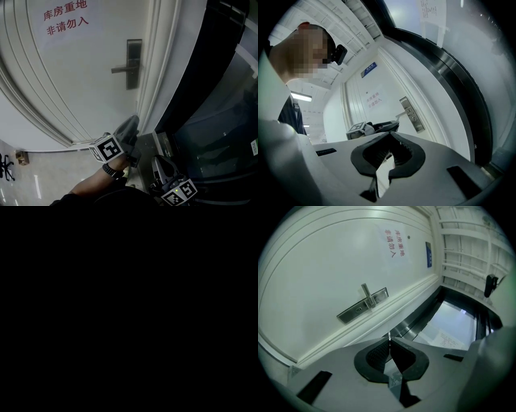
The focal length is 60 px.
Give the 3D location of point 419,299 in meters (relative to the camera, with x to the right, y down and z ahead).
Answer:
(0.357, -0.106, 0.629)

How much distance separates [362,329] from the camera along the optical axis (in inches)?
13.72

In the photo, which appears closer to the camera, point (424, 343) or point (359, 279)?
point (359, 279)

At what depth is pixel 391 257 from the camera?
29.3 cm

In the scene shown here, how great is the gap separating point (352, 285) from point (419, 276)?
0.584 m

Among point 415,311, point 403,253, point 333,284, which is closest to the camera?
point 333,284

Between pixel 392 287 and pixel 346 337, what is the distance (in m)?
0.432

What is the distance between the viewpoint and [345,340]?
311 millimetres

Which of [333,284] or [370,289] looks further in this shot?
[370,289]

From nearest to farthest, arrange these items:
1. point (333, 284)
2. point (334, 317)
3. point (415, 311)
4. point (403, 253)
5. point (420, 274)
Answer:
point (333, 284)
point (334, 317)
point (403, 253)
point (420, 274)
point (415, 311)

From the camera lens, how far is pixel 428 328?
60.7 centimetres

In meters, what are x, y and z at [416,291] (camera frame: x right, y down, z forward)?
(0.259, -0.155, 0.507)

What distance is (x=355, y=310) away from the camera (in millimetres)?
314

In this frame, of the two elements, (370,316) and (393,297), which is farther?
(393,297)

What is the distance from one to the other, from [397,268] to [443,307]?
914mm

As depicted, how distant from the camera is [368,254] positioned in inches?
9.02

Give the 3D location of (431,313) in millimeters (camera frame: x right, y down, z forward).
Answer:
(597, 69, 727)

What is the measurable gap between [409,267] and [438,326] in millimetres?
706

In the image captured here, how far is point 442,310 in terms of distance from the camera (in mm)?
704

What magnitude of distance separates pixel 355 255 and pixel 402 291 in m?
0.379

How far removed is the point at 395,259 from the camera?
1.019 feet

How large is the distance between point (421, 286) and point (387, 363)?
0.816 meters

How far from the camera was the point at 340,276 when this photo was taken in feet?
0.695
